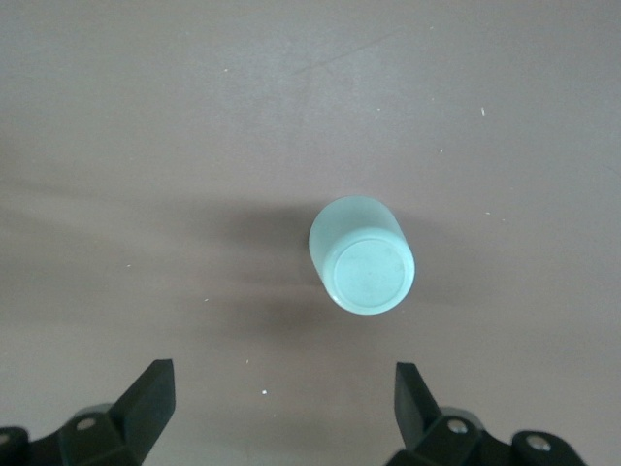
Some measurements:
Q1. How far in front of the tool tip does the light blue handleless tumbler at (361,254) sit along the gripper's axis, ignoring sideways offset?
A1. 2.6 in

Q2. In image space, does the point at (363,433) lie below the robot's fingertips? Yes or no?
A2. yes

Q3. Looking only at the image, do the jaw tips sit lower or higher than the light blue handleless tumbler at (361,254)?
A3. lower

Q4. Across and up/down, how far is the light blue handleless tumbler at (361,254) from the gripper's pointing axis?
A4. right by 1.6 in and up by 1.6 in

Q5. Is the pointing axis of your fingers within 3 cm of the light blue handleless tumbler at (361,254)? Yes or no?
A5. no

